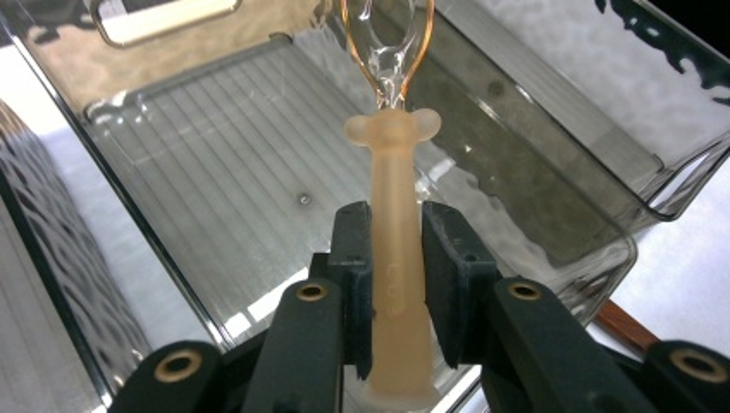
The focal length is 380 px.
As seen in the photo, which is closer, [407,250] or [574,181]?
[407,250]

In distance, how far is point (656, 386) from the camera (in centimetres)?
5.5

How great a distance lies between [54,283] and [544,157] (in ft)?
0.627

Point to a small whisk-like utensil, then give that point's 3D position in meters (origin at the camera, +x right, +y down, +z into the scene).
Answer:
(395, 258), at (0.007, 0.012, 0.089)

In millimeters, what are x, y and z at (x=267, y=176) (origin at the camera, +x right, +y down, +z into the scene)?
(-59, -19, 227)

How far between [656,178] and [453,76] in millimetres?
202

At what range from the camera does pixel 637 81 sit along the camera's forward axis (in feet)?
0.913

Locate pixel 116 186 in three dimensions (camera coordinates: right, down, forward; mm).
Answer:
(-139, -11, 207)

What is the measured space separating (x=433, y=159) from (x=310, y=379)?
0.210 meters

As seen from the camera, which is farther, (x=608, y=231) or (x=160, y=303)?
(x=160, y=303)

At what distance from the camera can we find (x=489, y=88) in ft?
0.650

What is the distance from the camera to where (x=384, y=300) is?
88 mm

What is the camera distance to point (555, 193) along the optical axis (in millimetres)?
175

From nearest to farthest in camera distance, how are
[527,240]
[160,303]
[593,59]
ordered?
[160,303] < [527,240] < [593,59]

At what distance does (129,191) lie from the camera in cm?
20.7

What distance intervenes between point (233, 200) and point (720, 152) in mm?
270

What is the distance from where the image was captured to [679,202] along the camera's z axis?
0.176 meters

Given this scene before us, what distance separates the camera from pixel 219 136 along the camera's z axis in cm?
23.4
